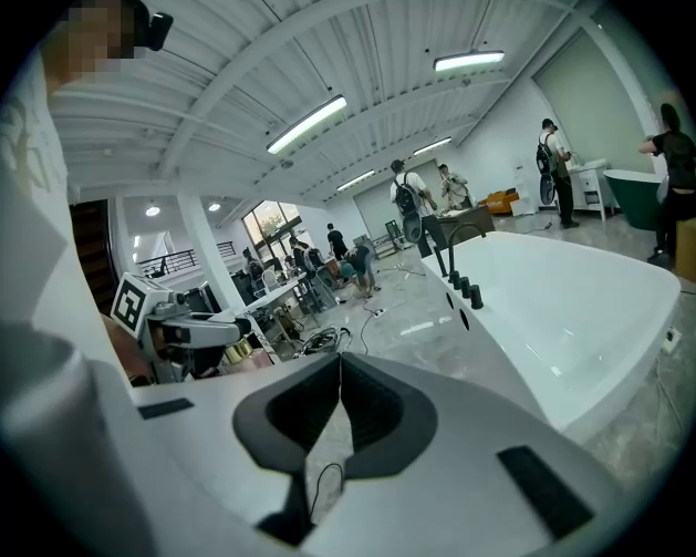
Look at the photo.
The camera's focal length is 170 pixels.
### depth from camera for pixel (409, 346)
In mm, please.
1318 millimetres

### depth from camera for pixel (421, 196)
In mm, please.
2164 millimetres

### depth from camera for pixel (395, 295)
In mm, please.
2390 millimetres

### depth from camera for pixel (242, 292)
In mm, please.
2453 millimetres

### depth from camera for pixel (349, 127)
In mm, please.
2243 millimetres

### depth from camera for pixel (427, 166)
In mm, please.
4418 millimetres

